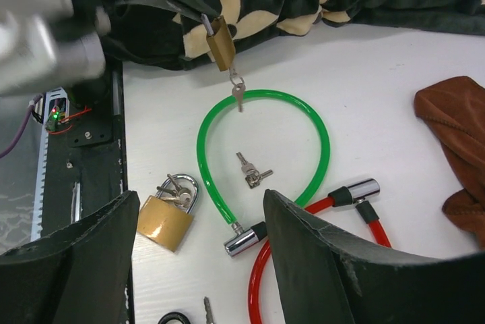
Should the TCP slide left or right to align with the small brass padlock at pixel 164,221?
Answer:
left
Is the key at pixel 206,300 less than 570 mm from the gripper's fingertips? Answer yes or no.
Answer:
yes
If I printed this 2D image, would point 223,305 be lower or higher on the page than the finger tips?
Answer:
lower
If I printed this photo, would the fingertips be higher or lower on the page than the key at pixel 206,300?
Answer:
higher
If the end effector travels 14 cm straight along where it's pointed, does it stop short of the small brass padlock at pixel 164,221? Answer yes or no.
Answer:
no
